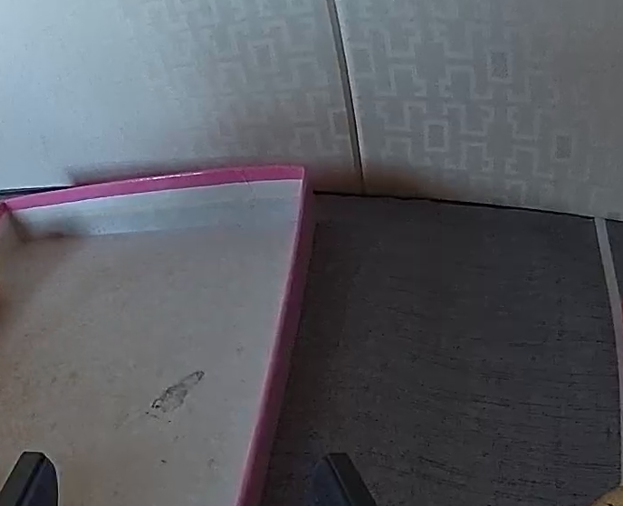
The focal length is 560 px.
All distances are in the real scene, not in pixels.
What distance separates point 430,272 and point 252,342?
82mm

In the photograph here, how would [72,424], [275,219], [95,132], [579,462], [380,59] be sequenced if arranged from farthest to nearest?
[95,132] → [275,219] → [380,59] → [72,424] → [579,462]

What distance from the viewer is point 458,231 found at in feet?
0.839

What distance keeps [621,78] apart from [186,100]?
8.39 inches

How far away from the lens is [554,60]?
0.703ft

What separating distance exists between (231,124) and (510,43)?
0.480ft

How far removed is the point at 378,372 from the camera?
0.200 meters

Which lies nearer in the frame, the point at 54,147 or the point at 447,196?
the point at 447,196

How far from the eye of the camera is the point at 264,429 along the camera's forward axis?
16.1cm

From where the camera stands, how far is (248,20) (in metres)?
0.242

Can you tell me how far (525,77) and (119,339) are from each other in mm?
213

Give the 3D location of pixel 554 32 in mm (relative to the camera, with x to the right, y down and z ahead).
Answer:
(106, -93, 206)

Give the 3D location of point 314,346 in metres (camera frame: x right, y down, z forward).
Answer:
(0.002, 0.036, 0.213)

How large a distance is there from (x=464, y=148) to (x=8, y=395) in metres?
0.237

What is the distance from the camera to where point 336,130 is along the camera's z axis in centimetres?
27.1

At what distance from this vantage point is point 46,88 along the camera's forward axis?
0.966 feet

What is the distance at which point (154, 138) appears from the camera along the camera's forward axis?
0.990 ft

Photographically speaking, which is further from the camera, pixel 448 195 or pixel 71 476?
pixel 448 195

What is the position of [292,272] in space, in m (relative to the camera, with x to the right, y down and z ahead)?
(-0.007, 0.007, 0.208)

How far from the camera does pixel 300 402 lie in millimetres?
193

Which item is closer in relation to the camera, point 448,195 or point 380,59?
point 380,59

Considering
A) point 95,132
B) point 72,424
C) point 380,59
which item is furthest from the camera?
point 95,132

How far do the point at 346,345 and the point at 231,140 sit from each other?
135 millimetres
